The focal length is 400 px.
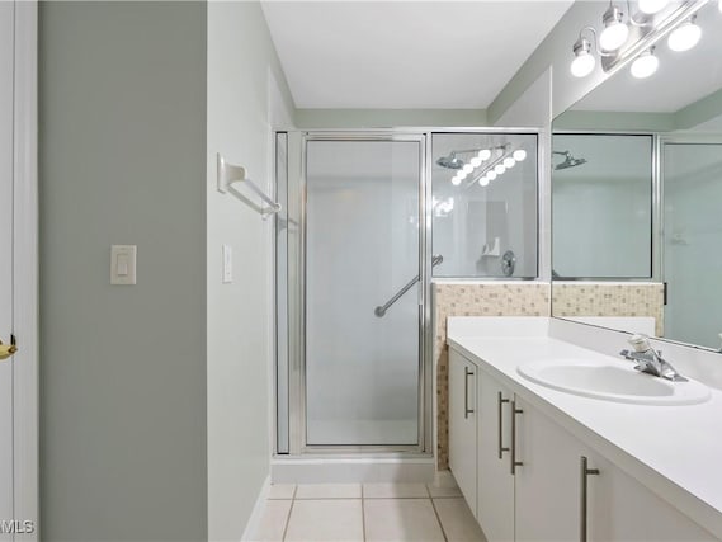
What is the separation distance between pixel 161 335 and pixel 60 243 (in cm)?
39

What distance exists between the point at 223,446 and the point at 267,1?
6.50ft

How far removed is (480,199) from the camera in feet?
7.72

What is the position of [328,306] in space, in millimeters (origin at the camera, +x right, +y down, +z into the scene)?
(-192, 205, 2330)

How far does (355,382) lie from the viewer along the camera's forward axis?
2.35 metres

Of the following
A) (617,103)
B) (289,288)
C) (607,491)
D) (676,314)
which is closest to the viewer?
(607,491)

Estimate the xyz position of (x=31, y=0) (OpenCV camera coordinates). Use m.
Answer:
(-0.92, -0.75, 1.11)

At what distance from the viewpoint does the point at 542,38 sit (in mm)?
2251

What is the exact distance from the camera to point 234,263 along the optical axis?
147 centimetres

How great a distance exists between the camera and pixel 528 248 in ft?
7.62

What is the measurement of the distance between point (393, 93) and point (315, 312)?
171cm

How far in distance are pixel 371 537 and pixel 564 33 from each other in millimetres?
2567

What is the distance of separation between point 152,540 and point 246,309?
82 centimetres

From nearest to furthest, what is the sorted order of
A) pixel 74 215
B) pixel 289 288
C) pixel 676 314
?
pixel 74 215 < pixel 676 314 < pixel 289 288

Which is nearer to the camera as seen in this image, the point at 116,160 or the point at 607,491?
the point at 607,491

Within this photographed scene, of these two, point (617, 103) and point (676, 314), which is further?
point (617, 103)

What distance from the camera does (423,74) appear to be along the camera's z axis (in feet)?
8.63

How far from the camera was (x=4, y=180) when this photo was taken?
1034 mm

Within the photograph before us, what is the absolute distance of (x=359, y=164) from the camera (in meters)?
2.33

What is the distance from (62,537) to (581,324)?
6.94ft

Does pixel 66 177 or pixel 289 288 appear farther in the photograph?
pixel 289 288

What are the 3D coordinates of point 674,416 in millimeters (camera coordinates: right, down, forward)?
(742, 346, 978)

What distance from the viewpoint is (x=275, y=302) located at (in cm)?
228
